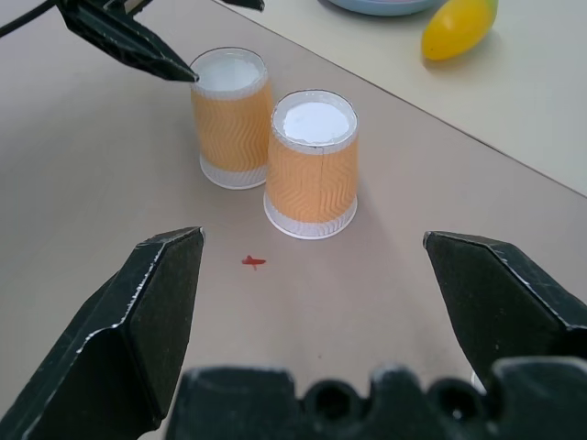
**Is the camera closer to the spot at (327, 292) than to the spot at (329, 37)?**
yes

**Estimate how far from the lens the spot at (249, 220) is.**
28.0 cm

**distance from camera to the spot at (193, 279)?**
9.2 cm

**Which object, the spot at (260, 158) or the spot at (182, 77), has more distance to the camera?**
the spot at (260, 158)

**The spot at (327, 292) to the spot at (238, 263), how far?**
6.6 cm

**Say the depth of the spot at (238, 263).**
25.9 cm

